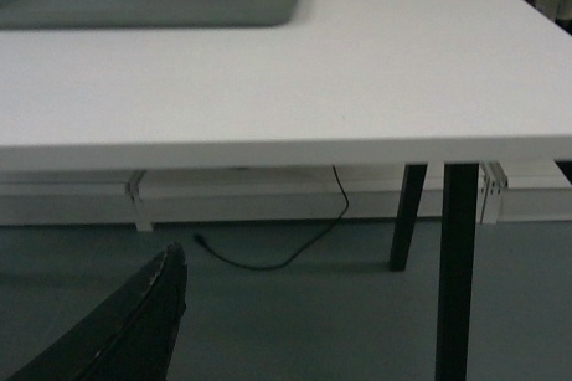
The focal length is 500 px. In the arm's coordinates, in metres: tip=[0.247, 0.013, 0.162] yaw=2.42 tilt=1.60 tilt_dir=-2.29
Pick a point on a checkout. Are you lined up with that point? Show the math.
Checkout: at (432, 72)
Going straight down, the gripper lands: below the picture
Error right in the picture: about 0.065 m
Error up in the picture: about 0.350 m
Picture right, in the arm's axes = (cos(yaw), sin(yaw)) = (cos(2.42), sin(2.42)) = (-0.751, 0.661)
Picture up, in the arm's axes = (-sin(yaw), cos(yaw)) = (-0.661, -0.751)
Move = error right * picture right + error up * picture up = 0.065 * (-0.751, 0.661) + 0.350 * (-0.661, -0.751) = (-0.280, -0.220) m
Goal = tip + move = (0.247, 0.013) + (-0.280, -0.220) = (-0.033, -0.207) m
Length of the move = sqrt((-0.280)^2 + (-0.220)^2) = 0.356 m
Lined up (within 0.02 m)? 0.356 >= 0.02, so no
